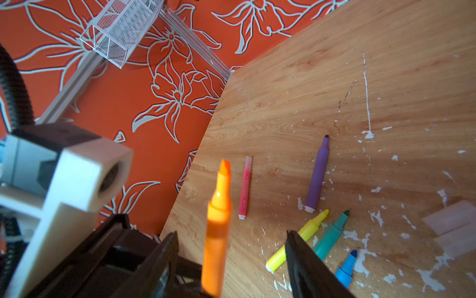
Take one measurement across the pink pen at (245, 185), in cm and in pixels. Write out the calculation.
True span ≈ 13.6 cm
Endpoints: (241, 219), (250, 156)
Apparent span = √((250 − 241)² + (219 − 156)²) = 64 px
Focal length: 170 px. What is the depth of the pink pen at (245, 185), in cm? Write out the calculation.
Depth = focal length × true span ÷ apparent span = 170 × 13.6 ÷ 64 = 36.1 cm
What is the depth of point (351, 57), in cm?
33.1
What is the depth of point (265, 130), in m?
0.424
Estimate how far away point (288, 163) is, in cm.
32.8
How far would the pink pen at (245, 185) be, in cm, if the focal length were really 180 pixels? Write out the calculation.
Depth = focal length × true span ÷ apparent span = 180 × 13.6 ÷ 64 = 38.2 cm
